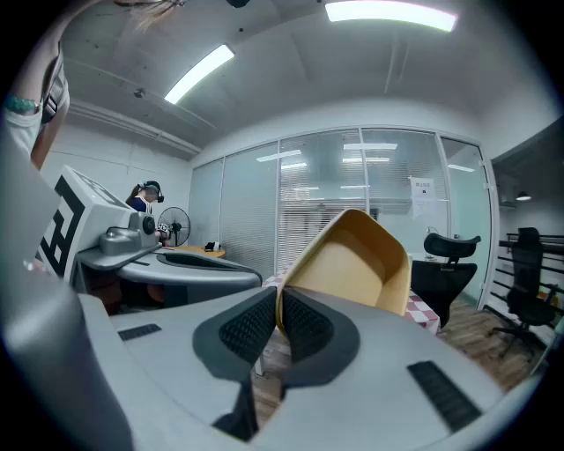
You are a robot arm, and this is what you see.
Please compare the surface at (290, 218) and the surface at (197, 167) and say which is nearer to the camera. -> the surface at (290, 218)
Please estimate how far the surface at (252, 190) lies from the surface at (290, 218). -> ~0.73 m
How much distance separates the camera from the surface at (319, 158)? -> ~1.51 m
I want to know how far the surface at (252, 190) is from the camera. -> ~1.90 m
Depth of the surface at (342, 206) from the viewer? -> ~1.41 m
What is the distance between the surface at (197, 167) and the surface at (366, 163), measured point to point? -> ~3.12 m
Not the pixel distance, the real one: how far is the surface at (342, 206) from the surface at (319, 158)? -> ~0.65 m
